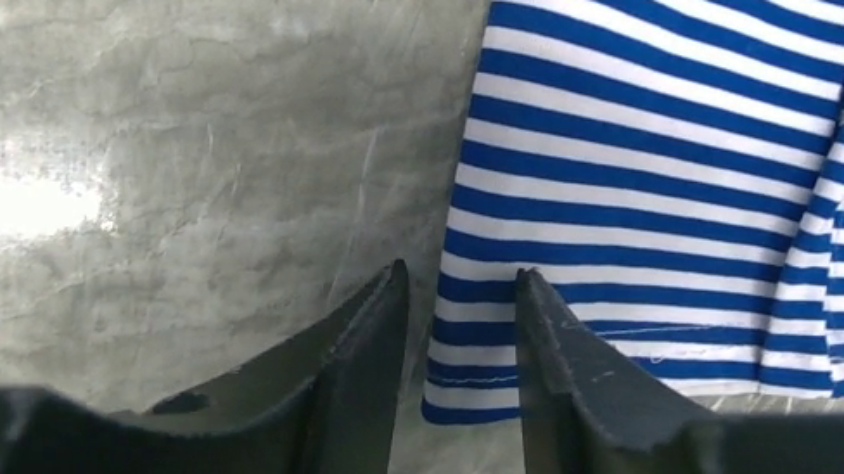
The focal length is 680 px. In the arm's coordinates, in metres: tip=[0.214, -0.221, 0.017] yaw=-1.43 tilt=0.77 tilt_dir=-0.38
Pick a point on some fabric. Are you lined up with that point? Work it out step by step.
Fabric: at (754, 89)
Going straight down, the gripper lands at: (452, 276)
Error right in the picture ≈ 0.083 m
Error up in the picture ≈ 0.041 m
Picture right, in the arm's axes = (cos(yaw), sin(yaw)) = (cos(-1.43), sin(-1.43)) = (0.140, -0.990)
Picture up, in the arm's axes = (-sin(yaw), cos(yaw)) = (0.990, 0.140)
Move = error right · picture right + error up · picture up = 0.083 · (0.140, -0.990) + 0.041 · (0.990, 0.140) = (0.052, -0.076) m
Goal = tip + move = (0.214, -0.221) + (0.052, -0.076) = (0.266, -0.297) m
Distance to move = √(0.052² + (-0.076)²) = 0.092 m
Lined up (within 0.02 m)? 0.092 ≥ 0.02, so no
